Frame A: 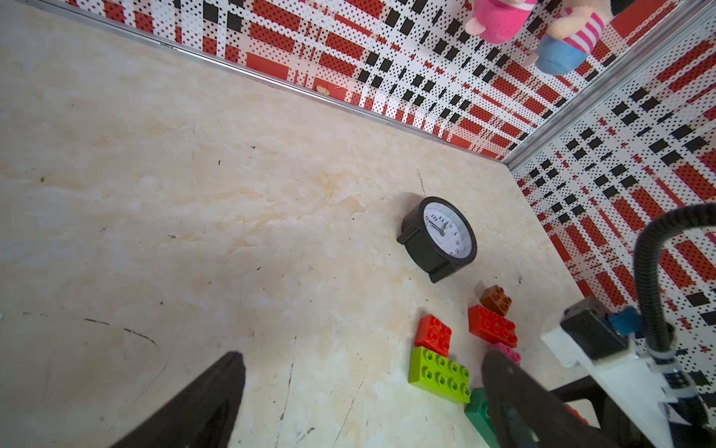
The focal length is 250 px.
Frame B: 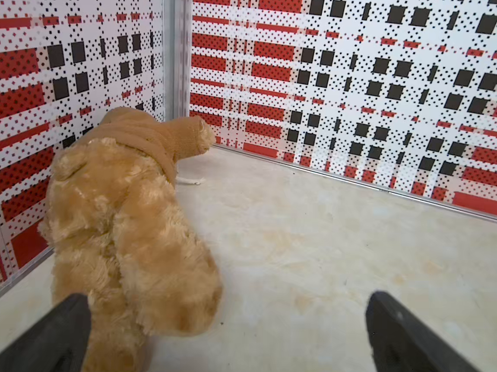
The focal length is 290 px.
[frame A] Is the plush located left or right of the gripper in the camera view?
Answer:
Right.
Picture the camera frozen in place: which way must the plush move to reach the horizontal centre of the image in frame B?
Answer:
Right.
